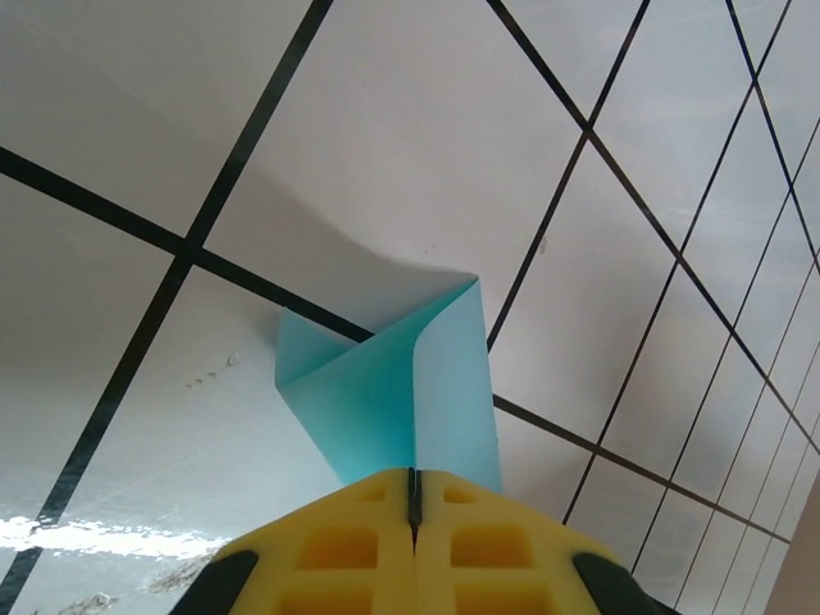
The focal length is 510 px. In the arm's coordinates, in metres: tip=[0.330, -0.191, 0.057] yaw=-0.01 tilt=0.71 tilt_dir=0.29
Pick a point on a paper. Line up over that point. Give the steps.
Paper: pixel (400, 400)
Spot straight below the gripper: (298, 409)
Error right in the image: about 0.024 m
Error up in the image: about -0.002 m
Image right, in the arm's axes = (cos(yaw), sin(yaw)) = (cos(-0.01), sin(-0.01)) = (1.000, -0.010)
Image up, in the arm's axes = (-sin(yaw), cos(yaw)) = (0.010, 1.000)
Move = error right * image right + error up * image up = 0.024 * (1.000, -0.010) + (-0.002) * (0.010, 1.000) = (0.024, -0.002) m
Goal = tip + move = (0.330, -0.191) + (0.024, -0.002) = (0.354, -0.193) m
Length of the move = sqrt(0.024^2 + (-0.002)^2) = 0.024 m
Lined up to begin with (within 0.02 m)? 0.024 >= 0.02, so no
